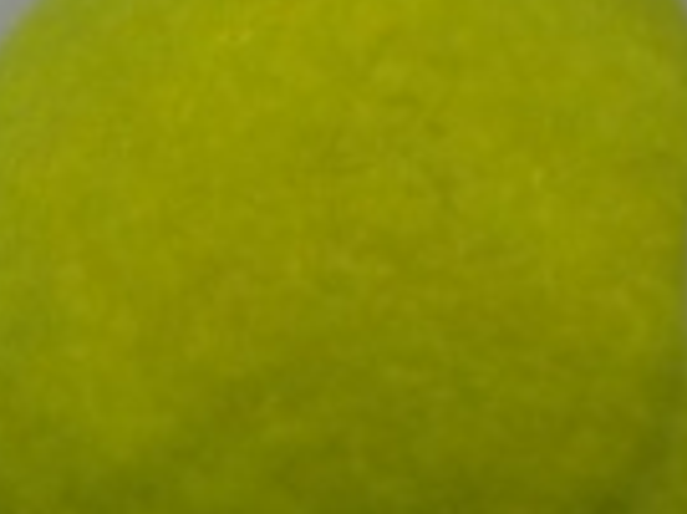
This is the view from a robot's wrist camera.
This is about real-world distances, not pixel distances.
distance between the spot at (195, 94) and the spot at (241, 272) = 0.01 metres
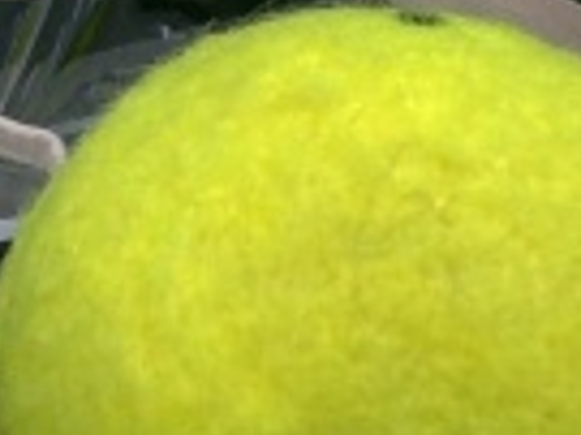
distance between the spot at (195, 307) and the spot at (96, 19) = 0.28 metres
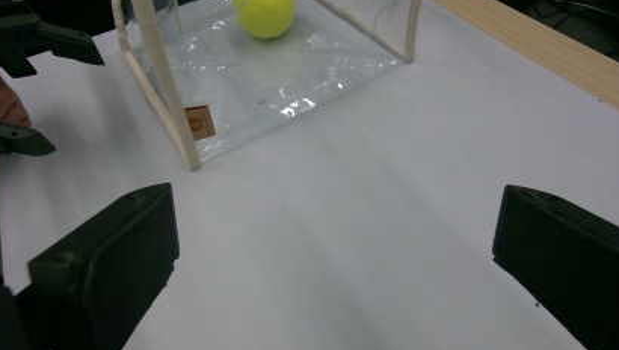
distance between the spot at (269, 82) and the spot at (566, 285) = 0.31 metres
